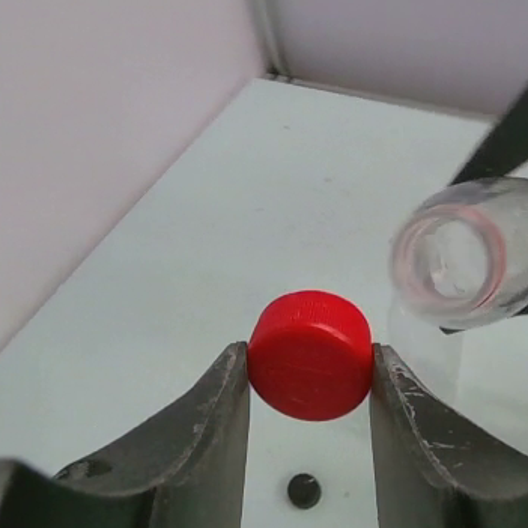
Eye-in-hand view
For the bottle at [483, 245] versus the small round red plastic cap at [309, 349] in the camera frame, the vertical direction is up.
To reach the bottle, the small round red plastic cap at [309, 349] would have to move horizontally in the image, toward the right.
